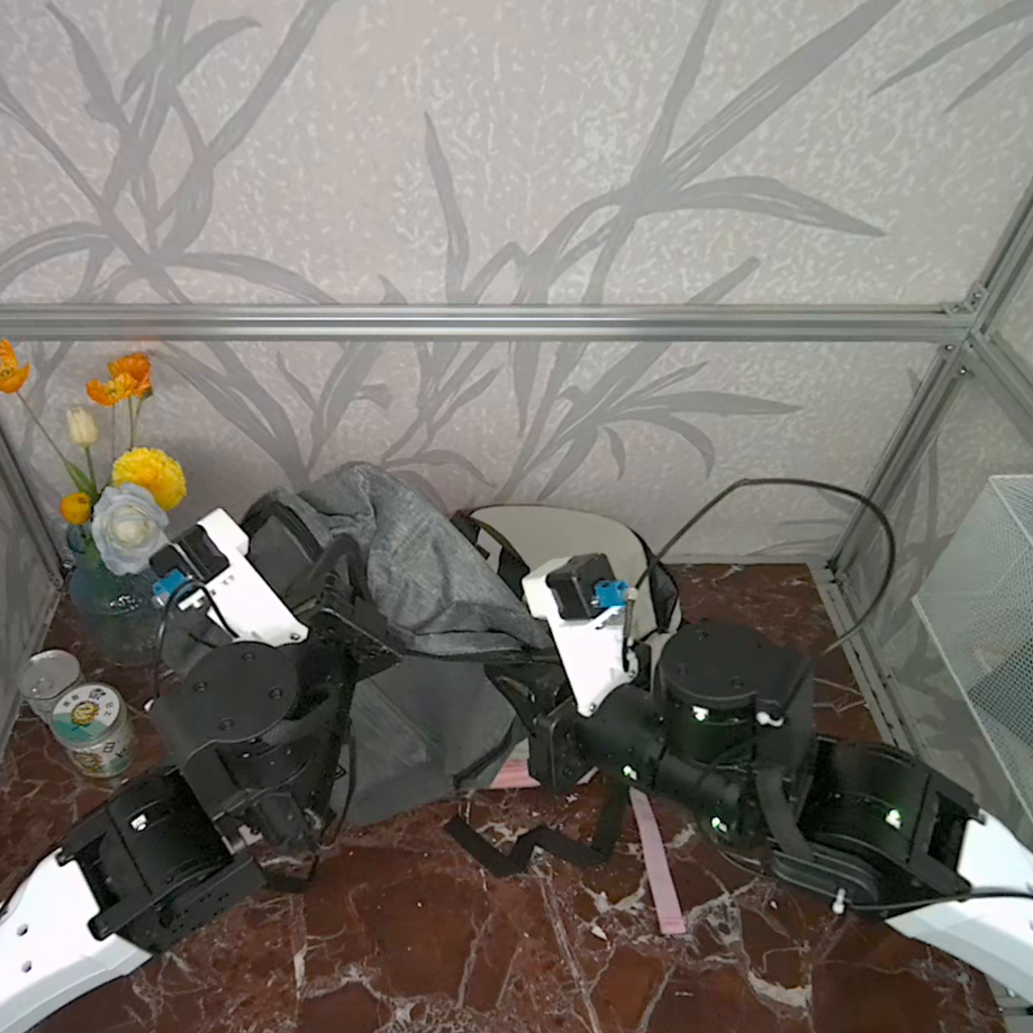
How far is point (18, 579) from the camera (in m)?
1.140
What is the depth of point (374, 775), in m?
0.791
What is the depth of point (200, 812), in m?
0.411
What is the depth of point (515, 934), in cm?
88.4
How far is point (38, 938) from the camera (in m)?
0.409
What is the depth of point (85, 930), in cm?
40.9
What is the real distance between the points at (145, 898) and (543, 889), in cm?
59.6
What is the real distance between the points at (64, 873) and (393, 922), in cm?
52.3
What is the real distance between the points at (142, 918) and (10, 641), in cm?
87.7
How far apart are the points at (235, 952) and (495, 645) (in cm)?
51.7
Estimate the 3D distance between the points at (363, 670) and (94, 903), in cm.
20.0
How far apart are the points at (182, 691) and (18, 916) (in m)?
0.150
